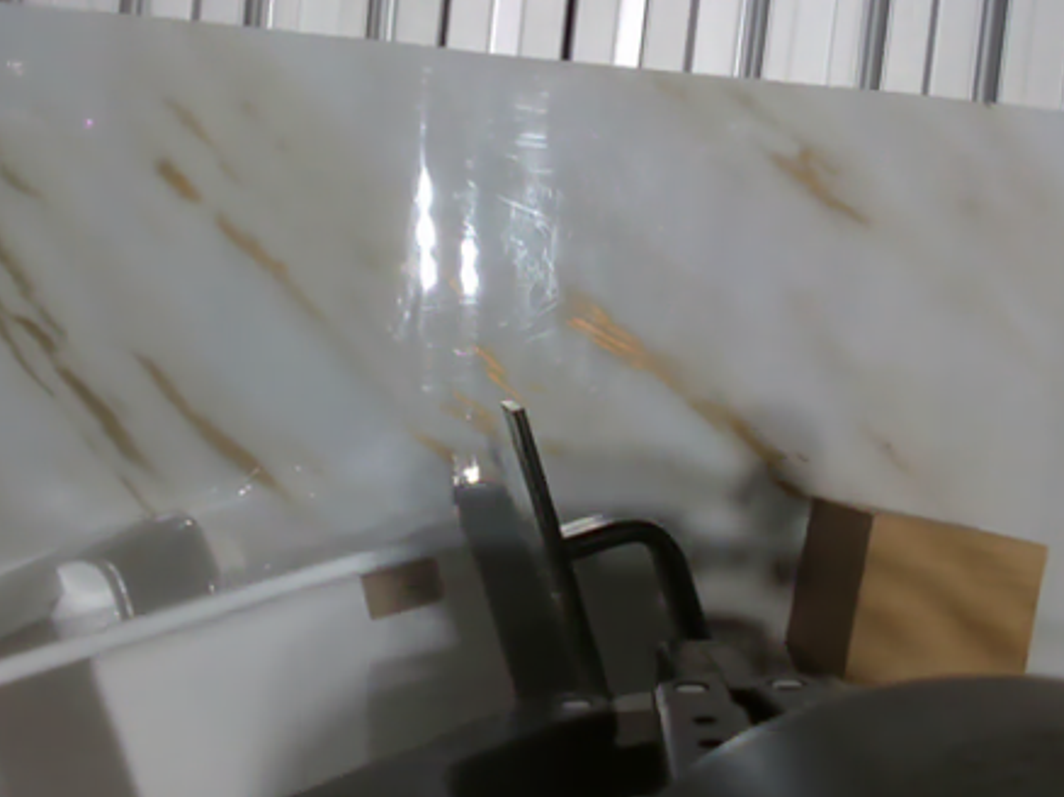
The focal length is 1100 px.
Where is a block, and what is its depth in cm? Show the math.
Position in the image: (919, 589)
Edges: (795, 582), (1031, 628)
Span in the image = sqrt((1031 - 795)^2 + (628 - 582)^2) = 240 px
Actual span: about 8.2 cm
Depth = focal length * actual span / span in the image = 1100 * 8.2 / 240 = 37.6 cm
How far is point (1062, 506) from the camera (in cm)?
42.2
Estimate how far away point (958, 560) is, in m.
0.359
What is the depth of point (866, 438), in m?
0.418
